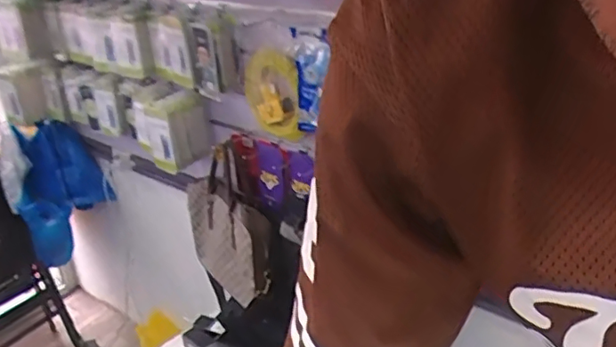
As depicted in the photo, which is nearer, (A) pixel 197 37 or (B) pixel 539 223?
(B) pixel 539 223

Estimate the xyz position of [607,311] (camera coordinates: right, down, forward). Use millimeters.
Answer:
(122, 57, 238)

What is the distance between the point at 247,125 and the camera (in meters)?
1.41

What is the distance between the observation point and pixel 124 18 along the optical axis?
5.040 ft

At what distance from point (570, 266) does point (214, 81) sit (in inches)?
45.50

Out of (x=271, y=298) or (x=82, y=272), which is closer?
(x=271, y=298)

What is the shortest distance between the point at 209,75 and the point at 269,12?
0.652ft

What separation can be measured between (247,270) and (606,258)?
4.059 feet

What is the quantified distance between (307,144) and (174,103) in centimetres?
37.9

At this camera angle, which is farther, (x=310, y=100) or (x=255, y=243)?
(x=255, y=243)

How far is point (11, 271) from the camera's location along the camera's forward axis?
2.08m

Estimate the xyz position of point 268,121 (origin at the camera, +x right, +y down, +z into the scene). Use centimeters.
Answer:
(-8.8, -11.5, 128.8)

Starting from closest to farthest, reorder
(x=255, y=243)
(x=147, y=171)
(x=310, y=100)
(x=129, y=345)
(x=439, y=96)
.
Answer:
(x=439, y=96) → (x=310, y=100) → (x=255, y=243) → (x=147, y=171) → (x=129, y=345)

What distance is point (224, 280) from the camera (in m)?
1.55

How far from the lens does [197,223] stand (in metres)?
1.56

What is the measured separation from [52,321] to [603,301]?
248.2 centimetres

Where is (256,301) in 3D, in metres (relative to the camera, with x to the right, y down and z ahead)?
(-0.125, 0.313, 1.425)

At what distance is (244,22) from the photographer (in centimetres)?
130.1

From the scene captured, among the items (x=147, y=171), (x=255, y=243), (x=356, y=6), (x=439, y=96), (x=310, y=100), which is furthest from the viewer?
(x=147, y=171)

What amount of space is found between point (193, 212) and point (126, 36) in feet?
1.63

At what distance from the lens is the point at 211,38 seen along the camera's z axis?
1.29 metres

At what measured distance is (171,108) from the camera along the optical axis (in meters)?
1.48

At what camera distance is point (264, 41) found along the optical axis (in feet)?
4.23
